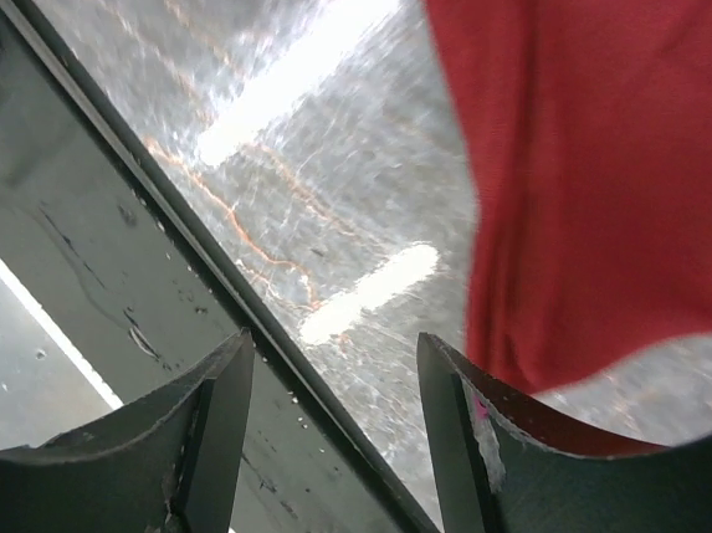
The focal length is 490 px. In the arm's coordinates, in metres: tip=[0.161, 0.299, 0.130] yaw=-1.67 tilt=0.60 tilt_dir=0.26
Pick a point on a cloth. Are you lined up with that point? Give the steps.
Cloth: at (595, 85)
Going straight down, the gripper lands at: (388, 247)
Offset right in the picture ≈ 0.092 m
Offset up in the picture ≈ 0.079 m
Picture right, in the arm's axes = (cos(yaw), sin(yaw)) = (cos(-1.67), sin(-1.67)) = (-0.099, -0.995)
Picture up, in the arm's axes = (-sin(yaw), cos(yaw)) = (0.995, -0.099)
Move = offset right × picture right + offset up × picture up = 0.092 × (-0.099, -0.995) + 0.079 × (0.995, -0.099) = (0.069, -0.099) m
Target = tip + move = (0.161, 0.299) + (0.069, -0.099) = (0.230, 0.200) m
Distance to move = √(0.069² + (-0.099)²) = 0.121 m
Lined up (within 0.02 m)? 0.121 ≥ 0.02, so no
